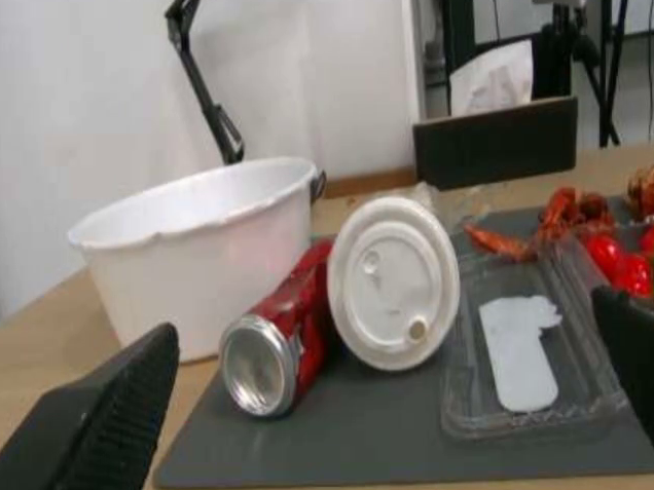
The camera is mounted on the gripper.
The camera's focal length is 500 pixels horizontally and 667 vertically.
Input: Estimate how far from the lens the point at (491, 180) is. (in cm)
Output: 73.6
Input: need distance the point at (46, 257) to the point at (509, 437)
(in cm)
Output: 103.2
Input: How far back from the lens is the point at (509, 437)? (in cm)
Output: 26.9
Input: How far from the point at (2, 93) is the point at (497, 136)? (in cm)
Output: 90.1
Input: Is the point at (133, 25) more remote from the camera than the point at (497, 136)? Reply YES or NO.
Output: YES
